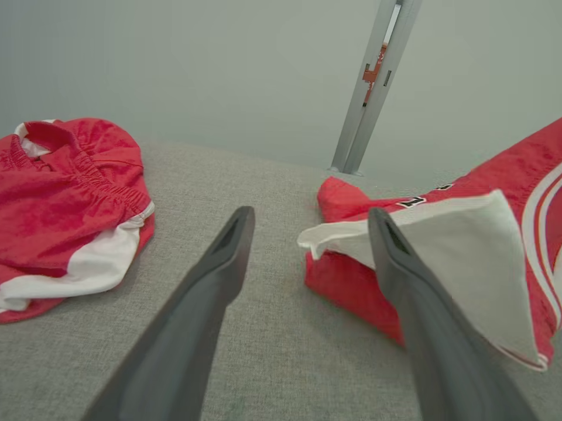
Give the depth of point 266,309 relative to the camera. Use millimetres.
213 millimetres
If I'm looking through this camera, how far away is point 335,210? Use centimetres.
29.5 centimetres
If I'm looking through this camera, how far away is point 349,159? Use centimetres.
74.7 centimetres
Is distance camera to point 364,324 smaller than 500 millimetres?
yes
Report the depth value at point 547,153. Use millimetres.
226 millimetres
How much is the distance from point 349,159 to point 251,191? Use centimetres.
47.8 centimetres
